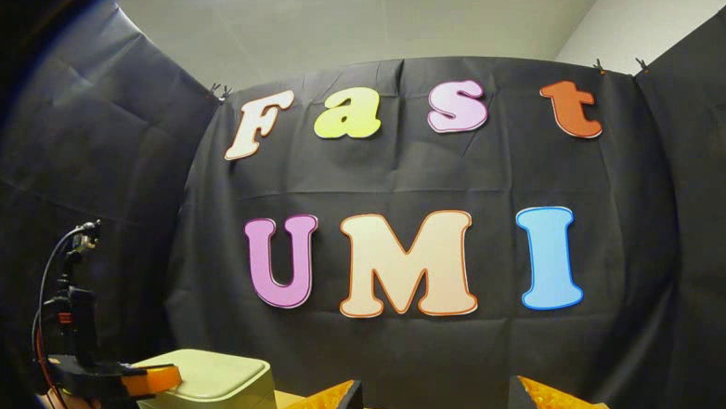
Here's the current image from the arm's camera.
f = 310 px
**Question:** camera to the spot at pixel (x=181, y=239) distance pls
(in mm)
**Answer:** about 1038 millimeters

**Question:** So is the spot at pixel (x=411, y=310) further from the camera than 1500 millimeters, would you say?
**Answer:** nope

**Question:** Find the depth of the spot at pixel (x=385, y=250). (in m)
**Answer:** about 0.767 meters

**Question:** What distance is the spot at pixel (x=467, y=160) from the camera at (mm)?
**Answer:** about 811 millimeters

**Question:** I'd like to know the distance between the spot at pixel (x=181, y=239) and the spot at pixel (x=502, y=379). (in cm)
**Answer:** about 122.6 centimeters

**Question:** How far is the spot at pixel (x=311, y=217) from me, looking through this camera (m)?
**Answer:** about 0.862 meters

